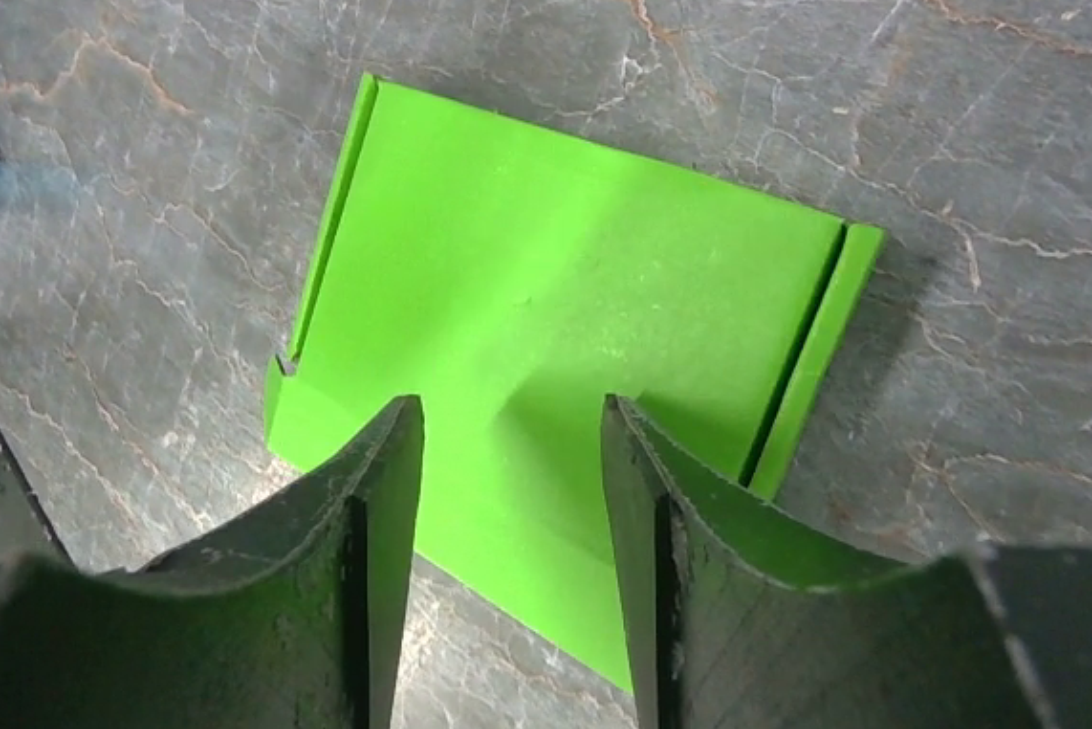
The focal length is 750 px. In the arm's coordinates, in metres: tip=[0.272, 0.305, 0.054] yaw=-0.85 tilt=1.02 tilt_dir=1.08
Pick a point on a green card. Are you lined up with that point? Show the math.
Green card: at (513, 272)
Spot straight below the gripper: (544, 407)
Gap right in the picture ≈ -0.008 m
Gap up in the picture ≈ 0.029 m
Picture right, in the arm's axes = (cos(yaw), sin(yaw)) = (cos(-0.85), sin(-0.85)) = (0.660, -0.751)
Picture up, in the arm's axes = (-sin(yaw), cos(yaw)) = (0.751, 0.660)
Move = gap right · picture right + gap up · picture up = -0.008 · (0.660, -0.751) + 0.029 · (0.751, 0.660) = (0.016, 0.025) m
Goal = tip + move = (0.272, 0.305) + (0.016, 0.025) = (0.288, 0.330) m
Length of the move = √(0.016² + 0.025²) = 0.030 m
Lined up (within 0.02 m)? 0.030 ≥ 0.02, so no
